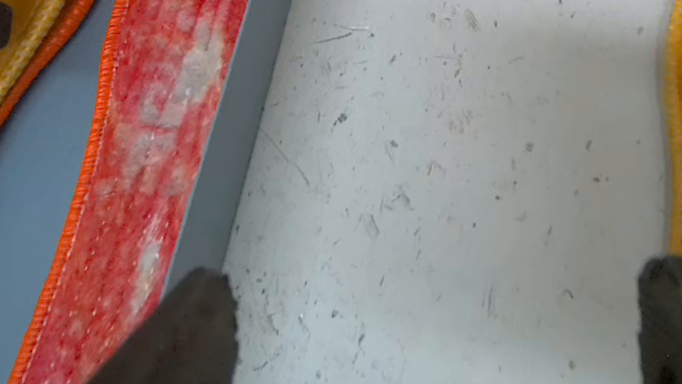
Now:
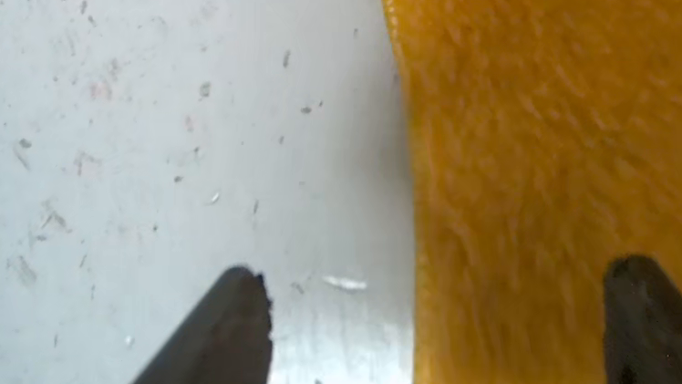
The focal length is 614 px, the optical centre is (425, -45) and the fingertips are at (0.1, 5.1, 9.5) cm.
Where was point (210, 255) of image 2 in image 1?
[508, 254]
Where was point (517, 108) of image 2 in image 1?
out of view
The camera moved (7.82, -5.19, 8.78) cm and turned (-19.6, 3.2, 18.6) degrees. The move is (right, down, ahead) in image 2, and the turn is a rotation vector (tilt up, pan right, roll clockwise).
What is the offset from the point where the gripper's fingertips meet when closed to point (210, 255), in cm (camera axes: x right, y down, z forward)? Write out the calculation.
Same point in image 1: (508, 254)
Lens distortion: small
Without the rotation = (508, 254) rotated by (19.6, -3.2, -18.6) degrees = (518, -6)
Parallax in x = 518 - 210 = 308 px
Pixels from centre = 518 - 425 = 93 px
Depth = (focal length · move right - pixels from centre · move ahead) / parallax = (614 · 7.82 - 93 · 8.78) / 308 = (4801.48 - 816.54) / 308 = 3984.94 / 308 = 12.9 cm
Right of the camera ≈ -4.5 cm
Down from the camera ≈ 5.9 cm
From the fingertips = (right, down, depth) - fingertips = (-4.5, 5.9, 12.9) - (0.1, 5.1, 9.5) = (-4.6, 0.8, 3.4) cm
Between the fingers? no
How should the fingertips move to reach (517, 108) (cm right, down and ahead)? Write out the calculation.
Same point in image 1: out of view, so can't triangulate
Estimated depth ≈ 11.1 cm
Right of the camera ≈ 1.7 cm
Down from the camera ≈ 2.6 cm
From the fingertips = (right, down, depth) - fingertips = (1.7, 2.6, 11.1) - (0.1, 5.1, 9.5) = (1.6, -2.5, 1.6) cm
Between the fingers? no
